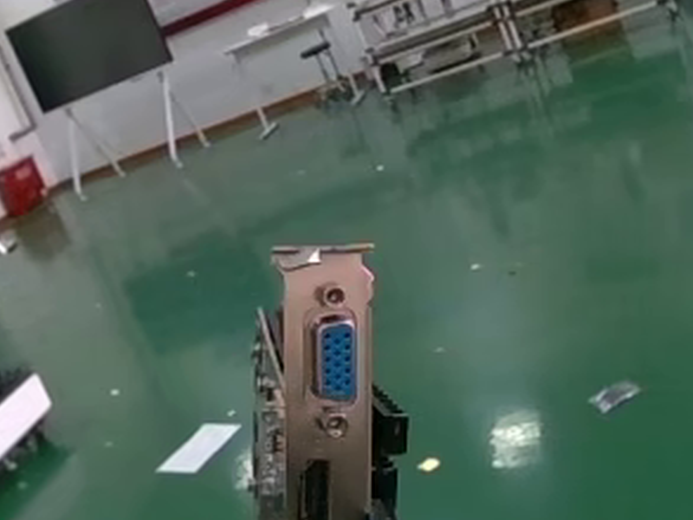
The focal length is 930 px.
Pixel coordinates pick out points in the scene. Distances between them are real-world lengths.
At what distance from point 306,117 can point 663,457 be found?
235.86 inches

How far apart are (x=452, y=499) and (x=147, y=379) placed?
1.695m

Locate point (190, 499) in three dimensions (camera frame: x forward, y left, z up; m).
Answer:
(2.625, 0.440, -0.668)

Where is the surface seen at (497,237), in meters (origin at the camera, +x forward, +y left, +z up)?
(3.667, -0.581, 0.093)

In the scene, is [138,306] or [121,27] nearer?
[138,306]

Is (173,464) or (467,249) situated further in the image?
(467,249)

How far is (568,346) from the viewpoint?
269.5 centimetres

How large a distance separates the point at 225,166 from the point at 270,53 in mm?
1414

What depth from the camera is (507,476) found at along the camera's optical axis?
2251 mm

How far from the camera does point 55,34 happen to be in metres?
7.614

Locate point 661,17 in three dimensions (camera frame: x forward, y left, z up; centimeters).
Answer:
(618.8, -207.7, 161.3)

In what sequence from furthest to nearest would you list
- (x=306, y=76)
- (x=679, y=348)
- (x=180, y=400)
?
(x=306, y=76), (x=180, y=400), (x=679, y=348)

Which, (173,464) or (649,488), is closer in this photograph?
(649,488)

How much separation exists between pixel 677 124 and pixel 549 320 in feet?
5.475

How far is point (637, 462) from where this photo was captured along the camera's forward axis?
212.7 centimetres

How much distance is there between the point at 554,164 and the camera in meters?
4.255

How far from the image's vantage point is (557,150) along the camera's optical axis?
174.27 inches

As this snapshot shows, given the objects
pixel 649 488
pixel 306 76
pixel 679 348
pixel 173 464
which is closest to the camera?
pixel 649 488

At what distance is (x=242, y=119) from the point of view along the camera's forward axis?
820.6 cm

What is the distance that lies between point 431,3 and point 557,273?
168.71 inches

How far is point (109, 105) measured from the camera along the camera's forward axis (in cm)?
814.6

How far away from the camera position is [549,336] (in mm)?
2794

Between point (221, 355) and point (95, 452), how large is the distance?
61.1 centimetres
